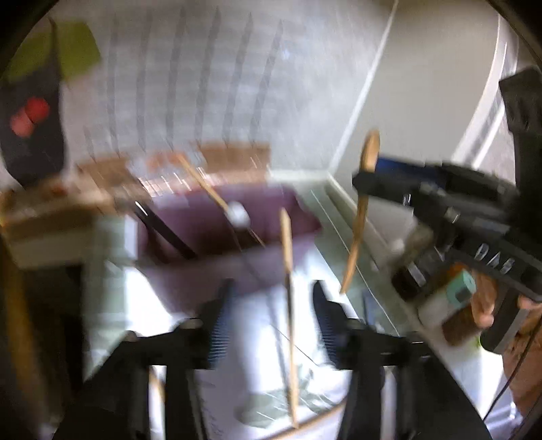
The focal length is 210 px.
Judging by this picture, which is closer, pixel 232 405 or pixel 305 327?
pixel 232 405

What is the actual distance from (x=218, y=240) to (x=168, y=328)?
126 millimetres

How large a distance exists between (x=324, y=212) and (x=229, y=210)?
217 mm

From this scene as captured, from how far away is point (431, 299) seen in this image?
0.271 metres

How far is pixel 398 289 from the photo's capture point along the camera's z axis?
1.031 feet

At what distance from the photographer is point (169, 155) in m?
0.256

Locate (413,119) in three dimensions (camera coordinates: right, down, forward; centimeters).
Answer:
(20.9, -16.1, 22.3)

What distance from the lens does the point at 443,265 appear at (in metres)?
0.236

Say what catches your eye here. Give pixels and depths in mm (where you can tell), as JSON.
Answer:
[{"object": "white knob", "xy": [237, 213], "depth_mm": 209}, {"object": "purple utensil bin", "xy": [203, 217], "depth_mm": 219}, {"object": "spoon", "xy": [360, 221]}, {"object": "wooden chopstick", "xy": [290, 298]}]

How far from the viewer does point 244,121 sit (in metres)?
0.267

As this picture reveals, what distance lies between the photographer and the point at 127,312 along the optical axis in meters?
0.191

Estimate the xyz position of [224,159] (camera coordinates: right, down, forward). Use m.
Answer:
(-0.072, -0.105, 0.301)

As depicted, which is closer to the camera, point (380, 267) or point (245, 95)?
point (245, 95)

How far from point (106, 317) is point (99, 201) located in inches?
6.84

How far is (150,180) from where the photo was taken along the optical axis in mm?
269

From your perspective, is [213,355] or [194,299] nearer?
[213,355]

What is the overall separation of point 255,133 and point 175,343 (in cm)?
29.1

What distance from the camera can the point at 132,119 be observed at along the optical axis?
191 millimetres
